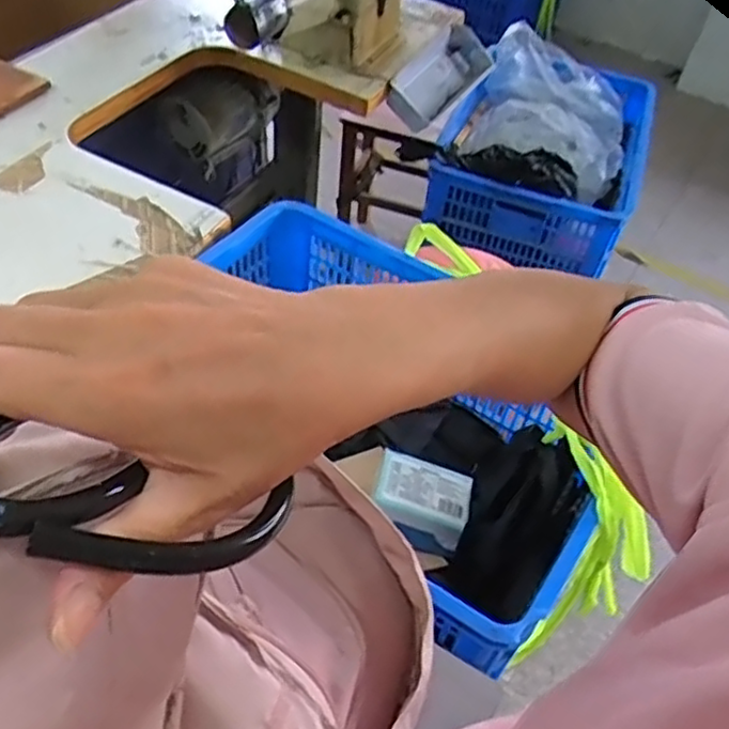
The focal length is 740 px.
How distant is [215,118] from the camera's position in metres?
1.452

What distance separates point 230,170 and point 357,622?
1540 millimetres

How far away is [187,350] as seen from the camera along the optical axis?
0.230 meters

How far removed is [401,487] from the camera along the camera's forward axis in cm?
88.7

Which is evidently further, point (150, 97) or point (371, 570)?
point (150, 97)

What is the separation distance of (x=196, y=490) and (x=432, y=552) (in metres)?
0.714

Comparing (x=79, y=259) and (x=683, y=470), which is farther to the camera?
(x=79, y=259)

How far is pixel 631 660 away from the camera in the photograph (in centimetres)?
29.0

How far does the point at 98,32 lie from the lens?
51.43 inches

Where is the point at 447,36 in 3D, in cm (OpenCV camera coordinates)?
(16.1, -63.6, 142.9)

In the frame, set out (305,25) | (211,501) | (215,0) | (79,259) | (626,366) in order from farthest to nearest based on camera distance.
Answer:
(215,0), (305,25), (79,259), (626,366), (211,501)

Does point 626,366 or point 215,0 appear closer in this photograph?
point 626,366

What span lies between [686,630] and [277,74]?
4.220 ft

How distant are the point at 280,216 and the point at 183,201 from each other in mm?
139

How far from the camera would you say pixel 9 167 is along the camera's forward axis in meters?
1.037

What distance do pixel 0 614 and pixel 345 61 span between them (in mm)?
1250

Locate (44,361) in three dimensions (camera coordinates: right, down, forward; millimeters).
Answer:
(-97, -1, 223)

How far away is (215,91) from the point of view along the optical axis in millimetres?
1414

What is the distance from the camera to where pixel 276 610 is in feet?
1.874

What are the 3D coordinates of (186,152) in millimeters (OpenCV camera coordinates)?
(-362, -432, 1499)

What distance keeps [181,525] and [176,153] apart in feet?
4.580

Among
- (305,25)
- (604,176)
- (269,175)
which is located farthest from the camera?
(269,175)

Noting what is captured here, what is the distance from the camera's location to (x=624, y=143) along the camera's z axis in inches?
65.77
